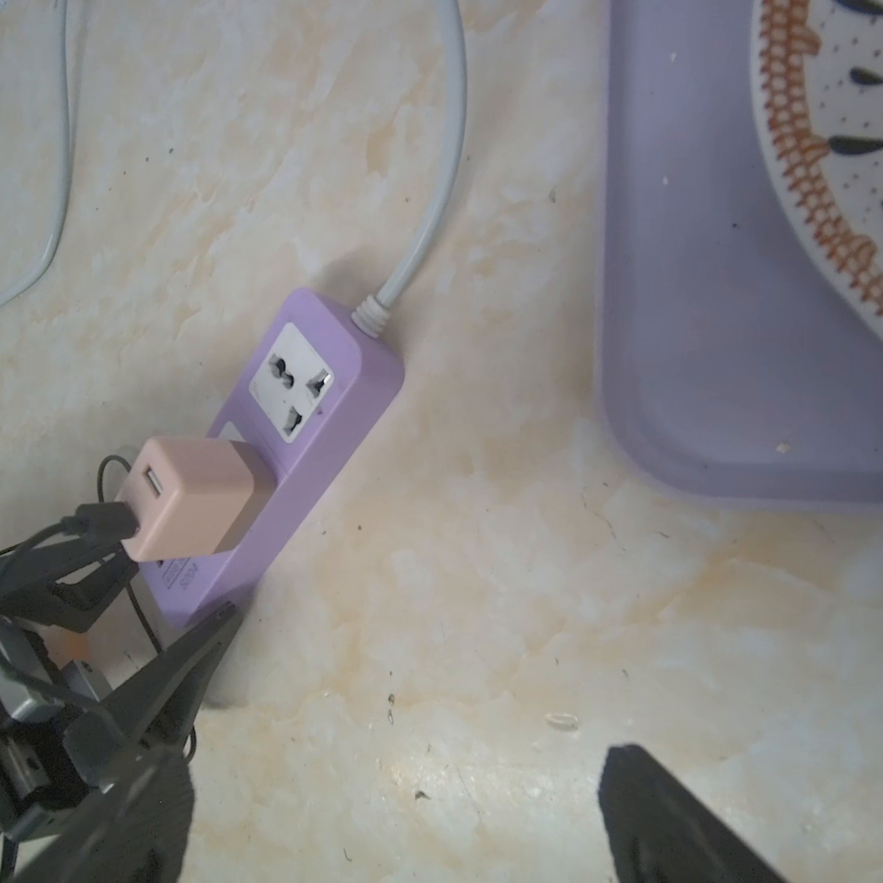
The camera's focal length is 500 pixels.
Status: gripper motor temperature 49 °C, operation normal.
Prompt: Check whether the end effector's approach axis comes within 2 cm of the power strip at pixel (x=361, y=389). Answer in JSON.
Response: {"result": false}

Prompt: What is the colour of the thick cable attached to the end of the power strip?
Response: White

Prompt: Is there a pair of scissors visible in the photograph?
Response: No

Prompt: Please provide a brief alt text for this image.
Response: A robotic gripper is positioned near a power strip with a charger plugged in, beside a tray holding a patterned dish on a marbled surface.

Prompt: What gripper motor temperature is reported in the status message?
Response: 49 °C

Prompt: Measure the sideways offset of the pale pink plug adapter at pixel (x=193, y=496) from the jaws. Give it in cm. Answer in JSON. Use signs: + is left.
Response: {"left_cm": 7.1}

